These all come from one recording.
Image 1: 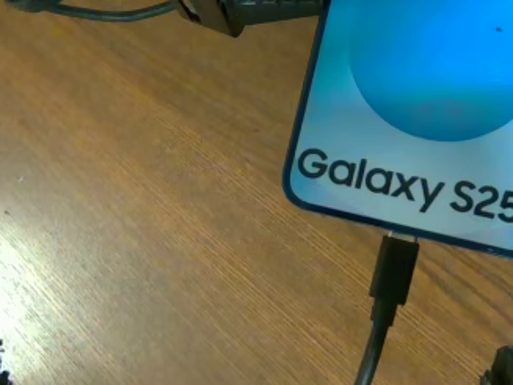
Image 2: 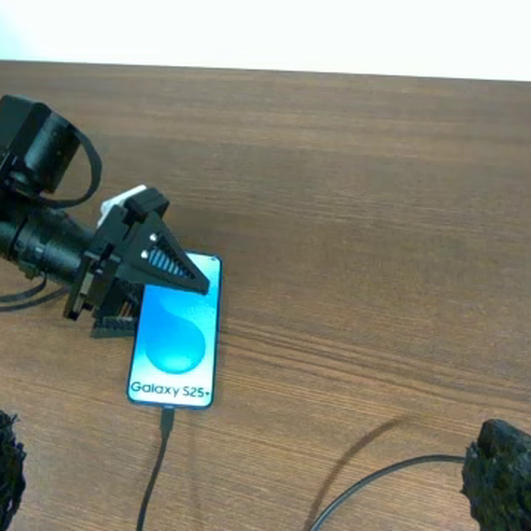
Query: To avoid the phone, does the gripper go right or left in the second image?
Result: Right.
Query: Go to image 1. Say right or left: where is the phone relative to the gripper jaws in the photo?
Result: Right.
